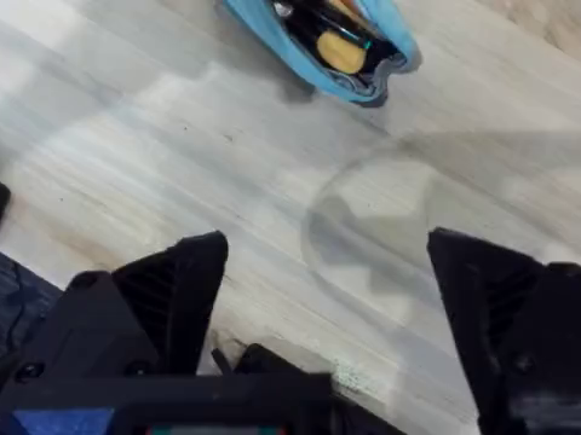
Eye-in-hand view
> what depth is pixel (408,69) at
38.0 centimeters.
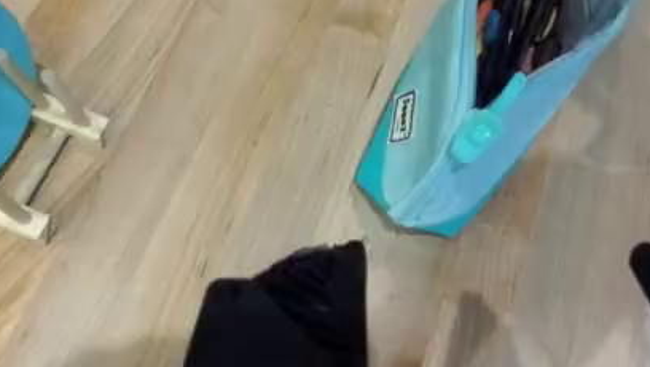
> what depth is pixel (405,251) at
37.3 centimeters.
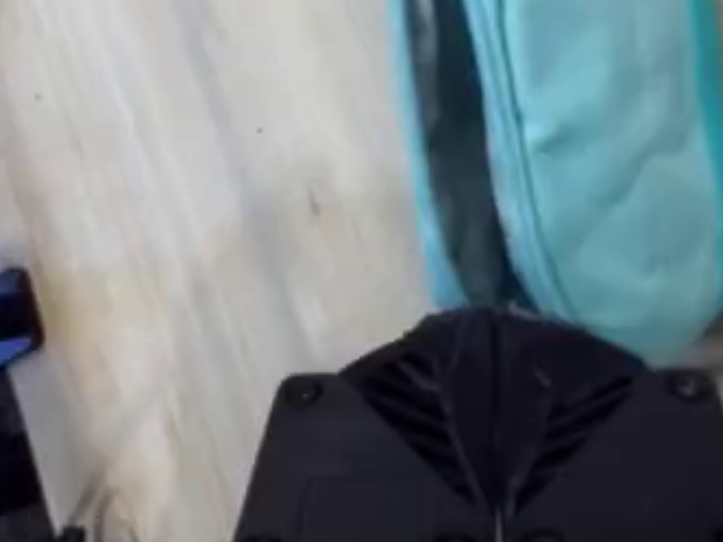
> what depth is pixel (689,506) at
12.5 centimeters.
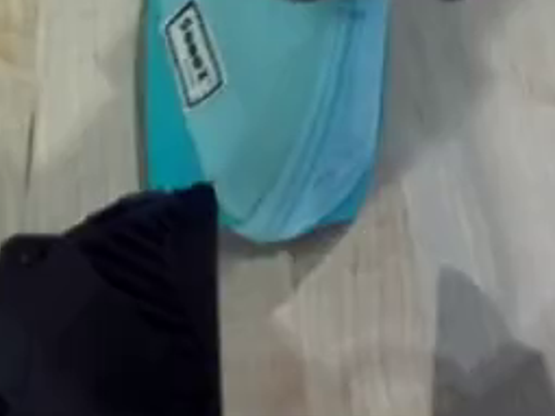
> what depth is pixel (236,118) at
23.8 centimeters.
